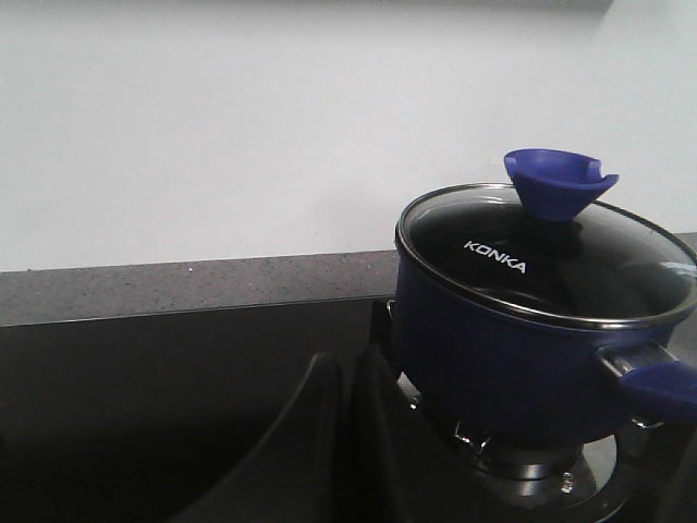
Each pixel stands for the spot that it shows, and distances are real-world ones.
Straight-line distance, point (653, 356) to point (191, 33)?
0.422 m
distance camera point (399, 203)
0.585 m
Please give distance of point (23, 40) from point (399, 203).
0.372 m
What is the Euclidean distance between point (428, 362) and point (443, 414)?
0.039 m
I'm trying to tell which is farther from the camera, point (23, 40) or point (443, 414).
point (23, 40)
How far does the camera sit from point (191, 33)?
0.468 m
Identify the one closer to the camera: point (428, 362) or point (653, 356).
point (653, 356)
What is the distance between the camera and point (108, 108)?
0.478 m
